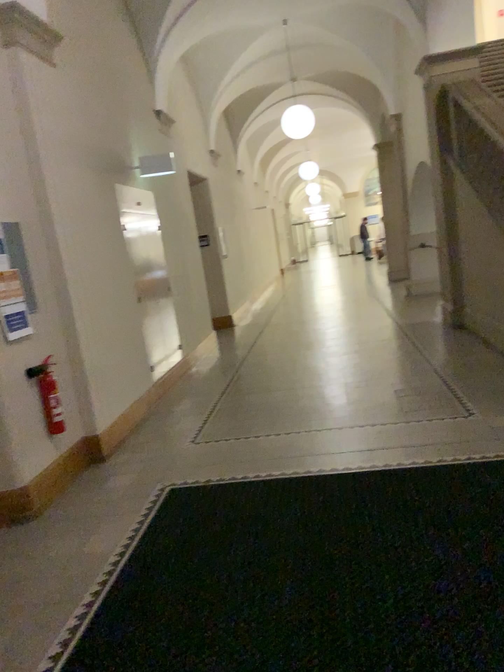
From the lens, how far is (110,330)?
15.8 feet

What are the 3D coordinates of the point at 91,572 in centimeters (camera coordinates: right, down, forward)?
(-76, 117, 266)

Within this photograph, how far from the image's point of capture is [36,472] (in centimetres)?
361

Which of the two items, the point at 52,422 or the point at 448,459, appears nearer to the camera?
the point at 448,459

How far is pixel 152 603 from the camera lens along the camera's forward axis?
7.75ft

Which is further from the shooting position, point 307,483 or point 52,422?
point 52,422

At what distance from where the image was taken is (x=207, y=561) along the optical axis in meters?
2.63

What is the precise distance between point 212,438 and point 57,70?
310 cm

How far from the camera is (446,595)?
2150 mm

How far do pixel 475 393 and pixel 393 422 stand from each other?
814mm

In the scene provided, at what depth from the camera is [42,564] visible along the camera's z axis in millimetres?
2820

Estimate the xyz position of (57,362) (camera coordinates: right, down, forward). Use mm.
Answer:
(-1396, 243, 4023)

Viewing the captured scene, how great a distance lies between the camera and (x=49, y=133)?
4.13 meters

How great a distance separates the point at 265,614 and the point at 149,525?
1.05m

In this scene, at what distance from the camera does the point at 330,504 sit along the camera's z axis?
3.01 metres

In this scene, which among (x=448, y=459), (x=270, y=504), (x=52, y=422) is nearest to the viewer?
(x=270, y=504)

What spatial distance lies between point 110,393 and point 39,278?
1.21 m

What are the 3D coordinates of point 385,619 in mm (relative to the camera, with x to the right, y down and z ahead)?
(502, 1081, 2068)

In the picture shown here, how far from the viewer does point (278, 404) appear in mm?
4910

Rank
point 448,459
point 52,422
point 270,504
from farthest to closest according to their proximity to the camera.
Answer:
point 52,422 → point 448,459 → point 270,504

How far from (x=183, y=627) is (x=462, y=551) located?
122 cm

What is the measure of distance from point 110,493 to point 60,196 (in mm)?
2211
